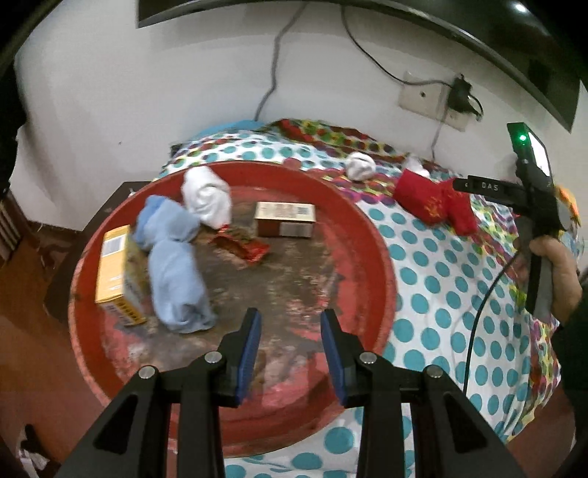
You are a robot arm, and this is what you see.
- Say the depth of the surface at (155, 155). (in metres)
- 0.515 metres, roughly.
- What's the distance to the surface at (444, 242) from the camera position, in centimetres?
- Somewhere near 26.8 centimetres.
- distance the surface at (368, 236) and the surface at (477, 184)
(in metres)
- My estimate is 0.158 metres.
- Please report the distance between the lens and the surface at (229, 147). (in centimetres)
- Somewhere near 34.9 centimetres.
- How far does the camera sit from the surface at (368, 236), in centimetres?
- Maybe 22.2 centimetres.
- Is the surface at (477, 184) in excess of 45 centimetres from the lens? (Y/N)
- N
